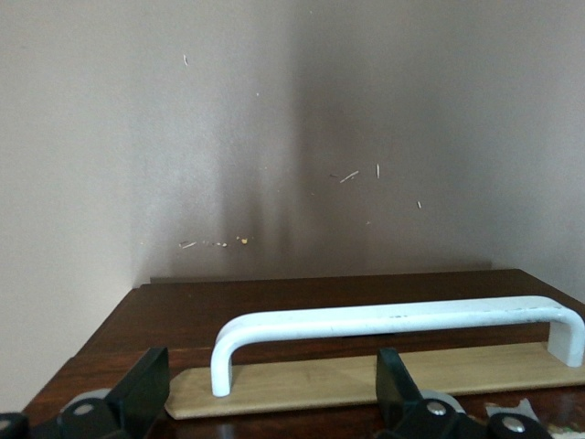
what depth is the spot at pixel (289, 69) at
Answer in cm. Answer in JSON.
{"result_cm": 25.8}
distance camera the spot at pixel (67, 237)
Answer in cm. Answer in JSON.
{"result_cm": 27.4}
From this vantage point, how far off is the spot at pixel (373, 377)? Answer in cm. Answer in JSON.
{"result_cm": 16.0}
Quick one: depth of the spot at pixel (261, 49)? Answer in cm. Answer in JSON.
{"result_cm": 25.3}
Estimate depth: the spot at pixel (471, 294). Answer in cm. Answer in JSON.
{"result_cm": 26.5}
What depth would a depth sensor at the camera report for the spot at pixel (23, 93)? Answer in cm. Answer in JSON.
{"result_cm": 24.7}
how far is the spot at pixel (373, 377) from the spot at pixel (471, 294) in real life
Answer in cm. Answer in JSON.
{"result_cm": 14.4}
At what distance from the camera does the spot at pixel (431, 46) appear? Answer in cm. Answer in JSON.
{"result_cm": 26.2}
